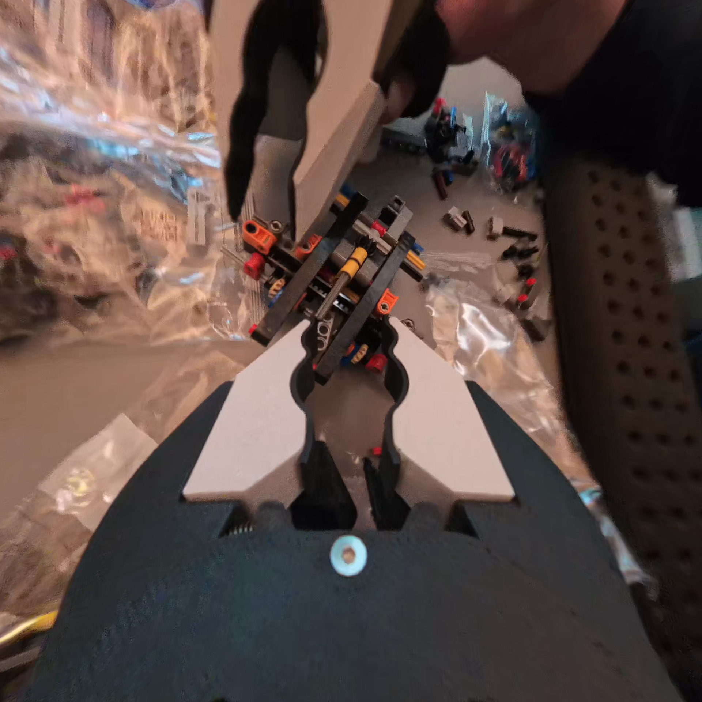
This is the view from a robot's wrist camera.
> What depth does the camera see the spot at pixel (412, 181) at?
21.4 centimeters
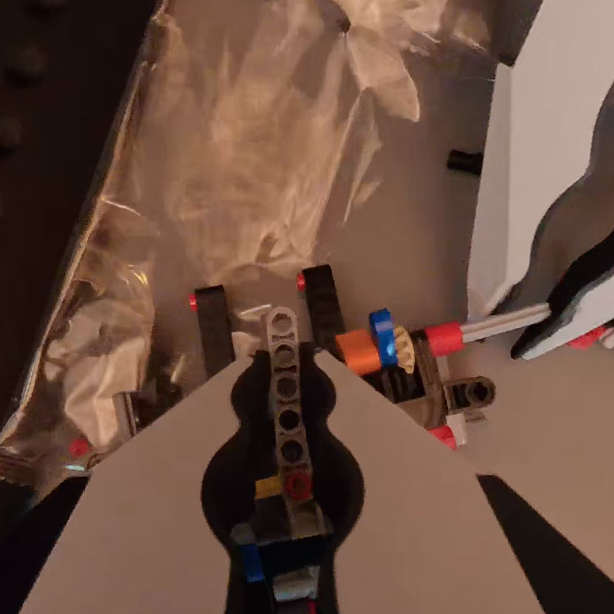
> What depth does the camera see the spot at pixel (210, 323) at?
17.0 centimeters
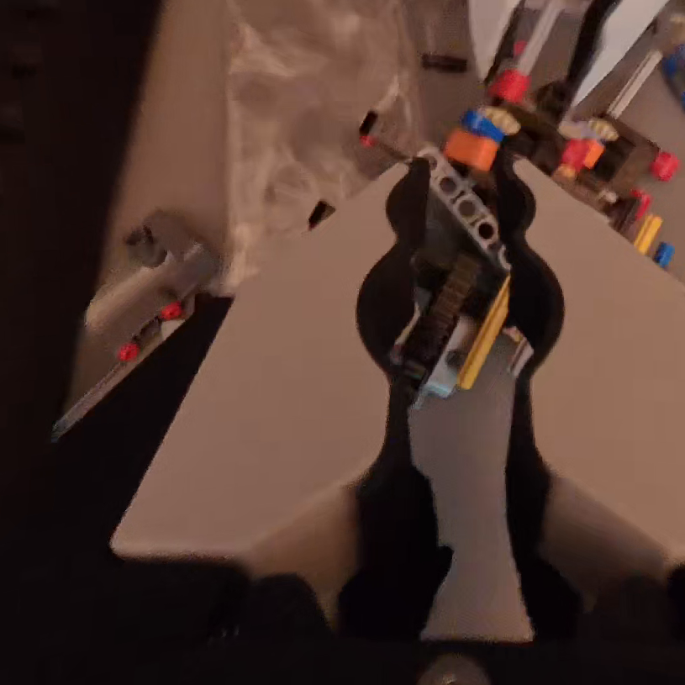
> What depth does the camera see the spot at pixel (234, 410) at?
8.3 centimeters
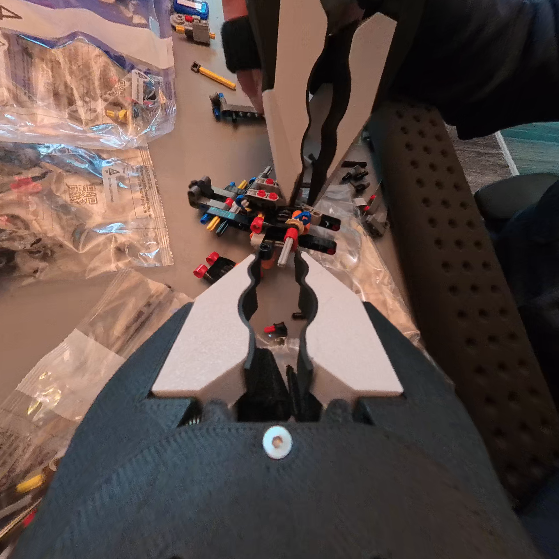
> What depth does the camera see the spot at pixel (489, 21) at?
22.4 centimeters
